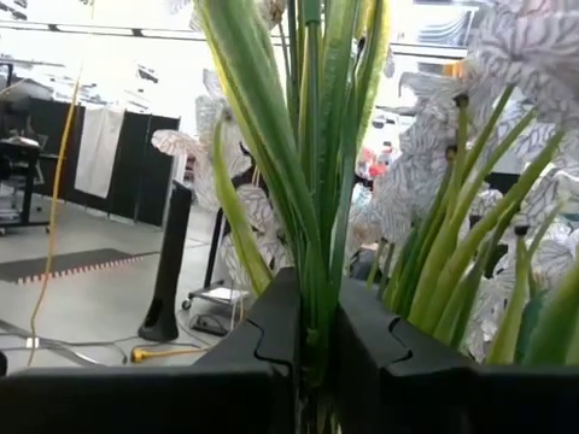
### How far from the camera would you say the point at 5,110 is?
approximately 377.4 cm

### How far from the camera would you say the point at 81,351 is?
approximately 214.9 cm

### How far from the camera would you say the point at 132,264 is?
approximately 383.6 cm

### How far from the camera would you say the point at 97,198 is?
approximately 528.5 cm

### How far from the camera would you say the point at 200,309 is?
approximately 311.0 cm

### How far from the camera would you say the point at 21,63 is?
approximately 416.0 cm

